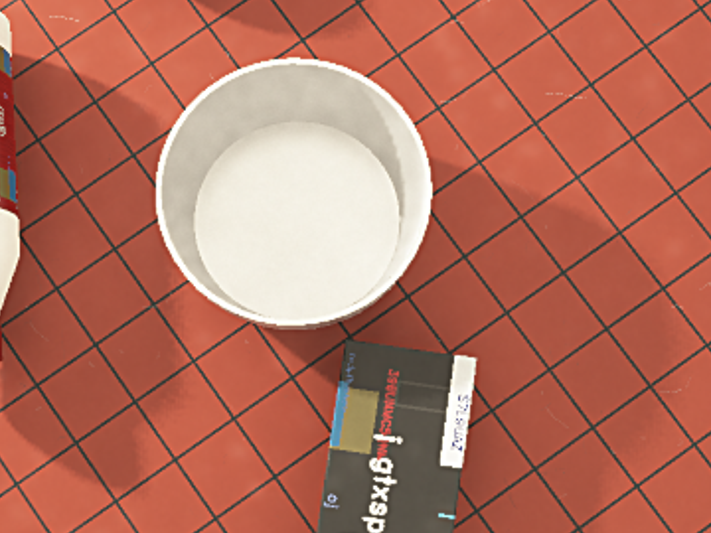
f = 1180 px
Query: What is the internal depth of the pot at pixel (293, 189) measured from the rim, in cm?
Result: 4.1cm
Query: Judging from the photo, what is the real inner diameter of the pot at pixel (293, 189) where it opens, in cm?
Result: 10.1cm
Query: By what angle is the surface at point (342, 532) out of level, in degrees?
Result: 0 deg
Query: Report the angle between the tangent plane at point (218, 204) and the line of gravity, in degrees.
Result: 90 deg
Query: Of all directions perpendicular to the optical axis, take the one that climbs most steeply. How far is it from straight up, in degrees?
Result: 76 deg
